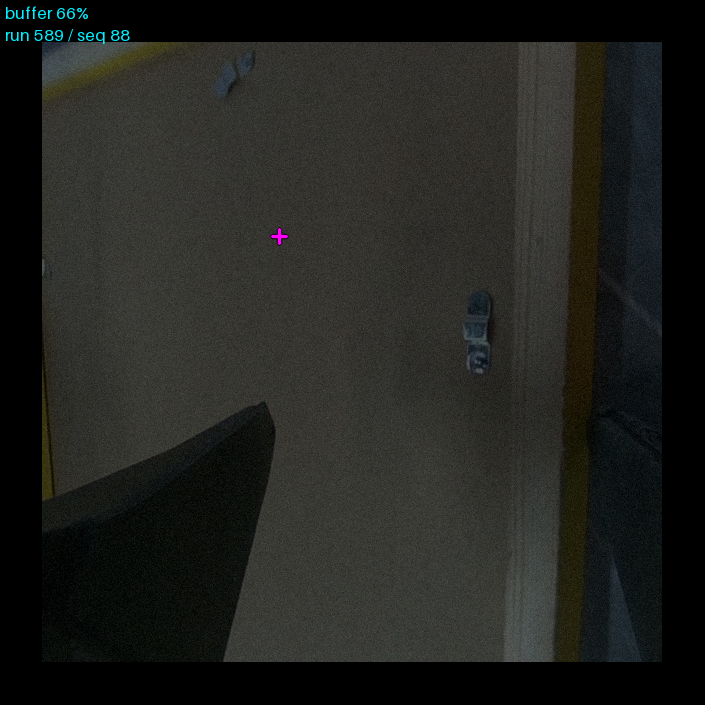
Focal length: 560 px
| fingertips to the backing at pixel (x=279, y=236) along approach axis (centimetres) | 8.8 |
